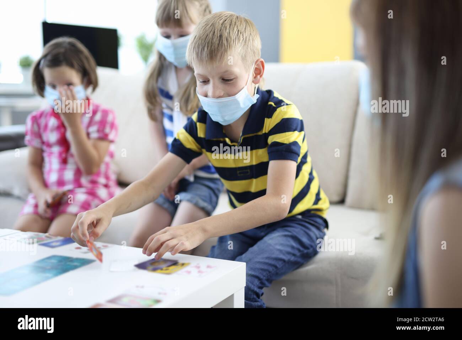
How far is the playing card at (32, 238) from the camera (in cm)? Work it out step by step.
Endpoints: (1, 236), (54, 240)
Real span ≈ 13.1 cm
Span in the image = √((54 - 1)² + (240 - 236)²) = 53 px
Focal length ≈ 450 px
Distance = focal length · real span / span in the image = 450 · 13.1 / 53 = 111.2 cm
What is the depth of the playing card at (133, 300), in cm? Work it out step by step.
Endpoints: (105, 302), (160, 302)
Real span ≈ 8.8 cm
Span in the image = 160 - 105 = 55 px
Distance = focal length · real span / span in the image = 450 · 8.8 / 55 = 72.0 cm
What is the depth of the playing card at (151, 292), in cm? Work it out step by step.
Endpoints: (124, 290), (178, 294)
Real span ≈ 9.0 cm
Span in the image = √((178 - 124)² + (294 - 290)²) = 54 px
Distance = focal length · real span / span in the image = 450 · 9.0 / 54 = 75.0 cm
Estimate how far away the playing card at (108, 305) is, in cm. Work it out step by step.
Endpoints: (90, 306), (122, 306)
Real span ≈ 5.0 cm
Span in the image = 122 - 90 = 32 px
Distance = focal length · real span / span in the image = 450 · 5.0 / 32 = 70.3 cm
